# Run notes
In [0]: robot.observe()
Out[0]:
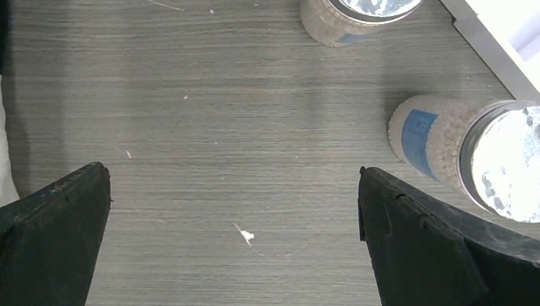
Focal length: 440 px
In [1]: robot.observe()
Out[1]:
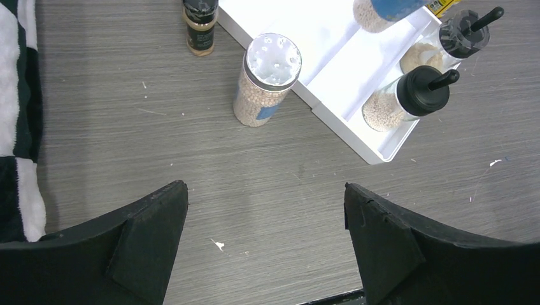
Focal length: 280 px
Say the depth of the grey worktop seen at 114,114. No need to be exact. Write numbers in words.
fifteen inches
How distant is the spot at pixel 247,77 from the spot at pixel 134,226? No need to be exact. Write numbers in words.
eight inches
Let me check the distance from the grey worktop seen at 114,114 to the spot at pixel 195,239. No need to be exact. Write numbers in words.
eight inches
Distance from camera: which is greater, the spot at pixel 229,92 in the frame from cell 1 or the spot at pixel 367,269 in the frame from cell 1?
the spot at pixel 229,92 in the frame from cell 1
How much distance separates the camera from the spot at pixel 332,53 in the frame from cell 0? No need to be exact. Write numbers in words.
fourteen inches
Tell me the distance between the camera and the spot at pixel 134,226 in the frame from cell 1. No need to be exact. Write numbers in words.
four inches
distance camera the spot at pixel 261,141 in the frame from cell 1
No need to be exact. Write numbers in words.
sixteen inches
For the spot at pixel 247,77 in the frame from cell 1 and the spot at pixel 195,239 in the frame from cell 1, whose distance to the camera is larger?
the spot at pixel 195,239 in the frame from cell 1
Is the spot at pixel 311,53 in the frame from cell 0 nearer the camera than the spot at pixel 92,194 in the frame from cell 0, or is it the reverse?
the spot at pixel 92,194 in the frame from cell 0
